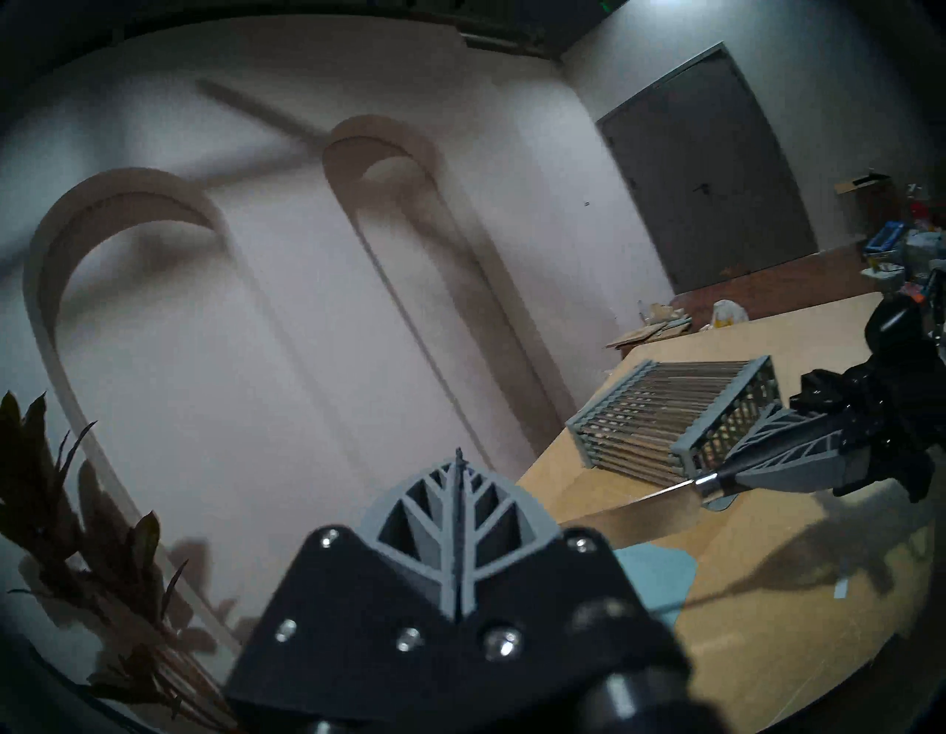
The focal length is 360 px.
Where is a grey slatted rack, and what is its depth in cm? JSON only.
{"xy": [674, 416], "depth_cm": 45.2}
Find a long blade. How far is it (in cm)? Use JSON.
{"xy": [658, 494], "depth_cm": 23.1}
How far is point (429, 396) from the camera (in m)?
1.673
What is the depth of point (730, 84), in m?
2.580
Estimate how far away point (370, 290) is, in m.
1.596
